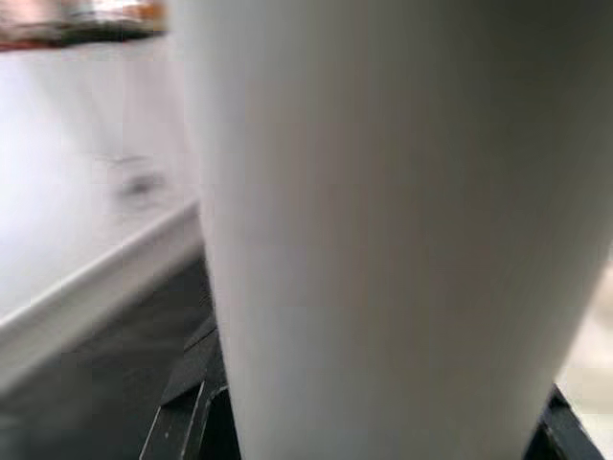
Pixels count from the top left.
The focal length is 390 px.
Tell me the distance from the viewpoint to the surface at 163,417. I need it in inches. 2.4
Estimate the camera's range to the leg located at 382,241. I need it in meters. 0.044
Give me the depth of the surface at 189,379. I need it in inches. 2.5
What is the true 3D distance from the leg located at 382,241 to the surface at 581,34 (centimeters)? 2.7
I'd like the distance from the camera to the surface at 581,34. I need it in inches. 1.4
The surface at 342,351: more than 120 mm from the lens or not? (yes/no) No
